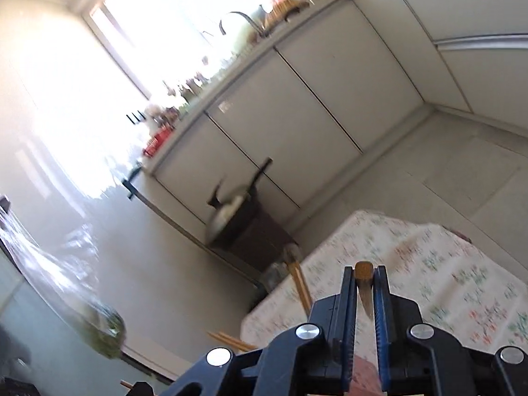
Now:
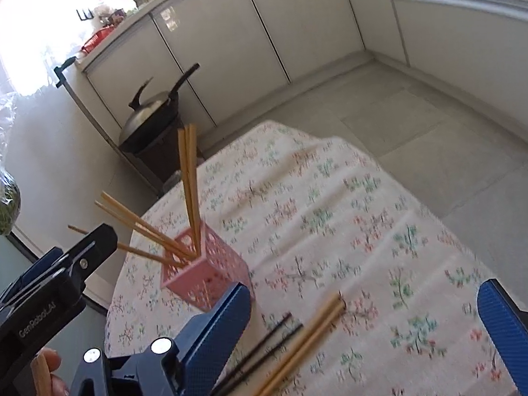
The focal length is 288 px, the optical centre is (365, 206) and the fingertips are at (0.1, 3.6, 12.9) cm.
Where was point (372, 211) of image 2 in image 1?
[484, 303]
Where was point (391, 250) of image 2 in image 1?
[507, 340]
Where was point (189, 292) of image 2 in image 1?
out of view
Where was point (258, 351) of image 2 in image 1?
out of view
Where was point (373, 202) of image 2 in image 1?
[484, 294]
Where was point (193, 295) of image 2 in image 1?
out of view
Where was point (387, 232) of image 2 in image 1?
[502, 322]
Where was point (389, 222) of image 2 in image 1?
[502, 313]
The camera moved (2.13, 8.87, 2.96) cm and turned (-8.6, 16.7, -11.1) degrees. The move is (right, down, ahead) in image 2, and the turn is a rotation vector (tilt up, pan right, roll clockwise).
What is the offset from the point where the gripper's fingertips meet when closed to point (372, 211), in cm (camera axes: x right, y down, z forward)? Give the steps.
Same point in image 1: (484, 303)
Lens distortion: too large to triangulate
Depth ≈ 37.2 cm
Right of the camera = (x - centre x) · depth / focal length = (372 - 365) · 37.2 / 288 = 0.9 cm
Down from the camera = (y - centre y) · depth / focal length = (211 - 206) · 37.2 / 288 = 0.6 cm
Offset = (right, down, depth) - fingertips = (0.9, 0.6, 37.2) - (0.1, 3.6, 12.9) = (0.8, -3.0, 24.3) cm
Would closing now pinch that exact spot? no
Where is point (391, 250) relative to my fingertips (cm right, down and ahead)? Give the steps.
Same point in image 1: (507, 340)
Lens distortion: too large to triangulate
Depth ≈ 32.6 cm
Right of the camera = (x - centre x) · depth / focal length = (391 - 365) · 32.6 / 288 = 2.9 cm
Down from the camera = (y - centre y) · depth / focal length = (250 - 206) · 32.6 / 288 = 5.0 cm
Offset = (right, down, depth) - fingertips = (2.9, 5.0, 32.6) - (0.1, 3.6, 12.9) = (2.8, 1.4, 19.7) cm
Would closing now pinch that exact spot? no
